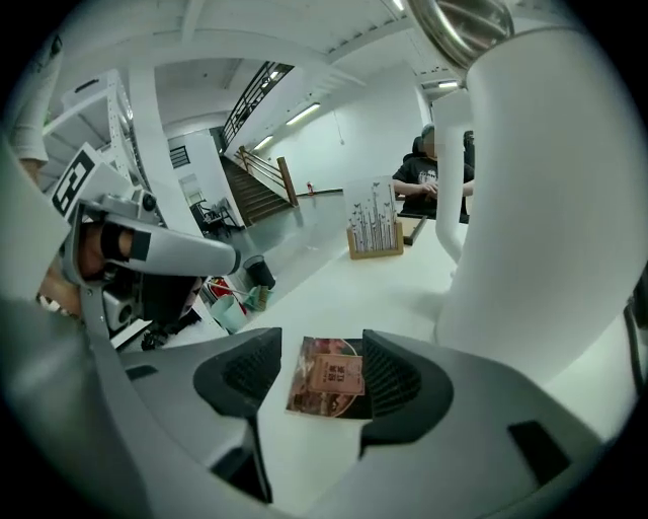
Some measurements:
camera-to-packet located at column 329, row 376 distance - 0.12 meters
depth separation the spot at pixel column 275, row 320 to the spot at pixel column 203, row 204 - 3.73 meters
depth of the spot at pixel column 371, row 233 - 0.28 meters
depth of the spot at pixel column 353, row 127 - 2.92 meters
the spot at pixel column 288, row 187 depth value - 3.60 meters
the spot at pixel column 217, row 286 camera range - 1.08 meters
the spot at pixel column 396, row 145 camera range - 2.62 meters
